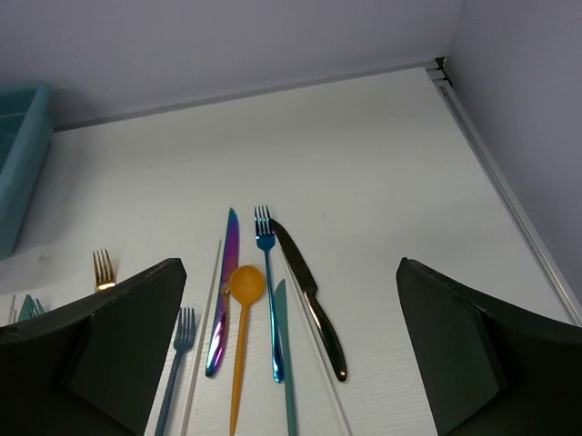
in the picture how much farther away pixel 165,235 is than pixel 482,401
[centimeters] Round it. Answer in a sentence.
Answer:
Depth difference is 40 centimeters.
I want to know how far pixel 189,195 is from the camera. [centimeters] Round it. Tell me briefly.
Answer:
About 51 centimeters from the camera.
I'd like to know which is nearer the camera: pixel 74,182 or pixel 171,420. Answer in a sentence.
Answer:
Pixel 171,420 is nearer the lens.
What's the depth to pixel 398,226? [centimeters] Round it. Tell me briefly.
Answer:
Approximately 45 centimeters.
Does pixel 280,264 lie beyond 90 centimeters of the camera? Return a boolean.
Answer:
false
